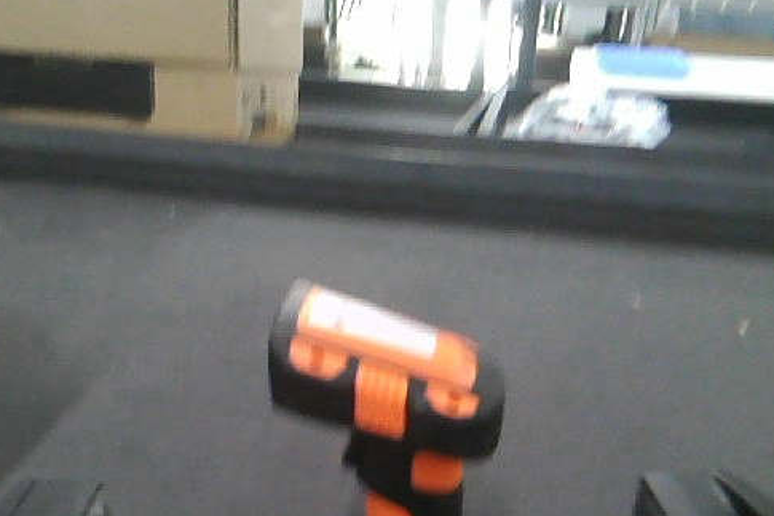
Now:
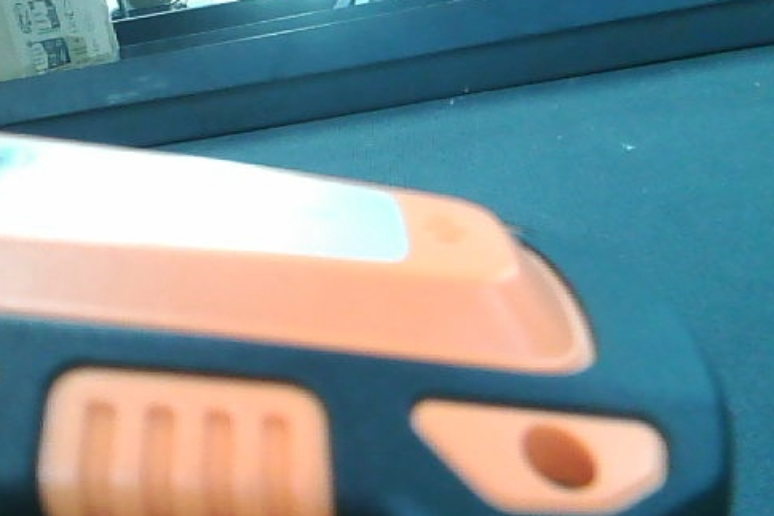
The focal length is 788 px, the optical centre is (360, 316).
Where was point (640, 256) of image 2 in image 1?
[609, 375]
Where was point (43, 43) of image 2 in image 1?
[253, 119]
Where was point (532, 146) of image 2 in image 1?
[573, 283]
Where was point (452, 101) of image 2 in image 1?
[532, 232]
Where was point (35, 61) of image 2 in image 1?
[244, 129]
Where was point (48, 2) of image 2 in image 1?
[262, 86]
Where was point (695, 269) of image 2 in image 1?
[637, 391]
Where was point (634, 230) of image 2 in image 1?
[613, 359]
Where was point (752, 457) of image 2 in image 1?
[616, 493]
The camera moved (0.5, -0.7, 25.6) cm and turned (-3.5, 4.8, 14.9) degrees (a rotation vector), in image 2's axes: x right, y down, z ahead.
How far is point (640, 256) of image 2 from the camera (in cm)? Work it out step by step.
Match in image 1: (609, 375)
Lens distortion: small
Without the rotation = (609, 375) rotated by (3.5, -4.8, -14.9) degrees = (539, 270)
Shift in x = 539 − 640 = -101 px
Pixels from centre = 539 − 360 = 179 px
Depth = (focal length × move right − pixels from centre × move ahead) ÷ shift = (788 × 0.5 − 179 × 25.6) ÷ (-101) = (394 − 4582.4) ÷ (-101) = -4188.4 ÷ (-101) = 41.5 cm
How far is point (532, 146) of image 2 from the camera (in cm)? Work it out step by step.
Match in image 1: (573, 283)
Lens distortion: small
Without the rotation = (573, 283) rotated by (3.5, -4.8, -14.9) degrees = (484, 191)
Shift in x = 484 − 532 = -48 px
Pixels from centre = 484 − 360 = 124 px
Depth = (focal length × move right − pixels from centre × move ahead) ÷ shift = (788 × 0.5 − 124 × 25.6) ÷ (-48) = (394 − 3174.4) ÷ (-48) = -2780.4 ÷ (-48) = 57.9 cm
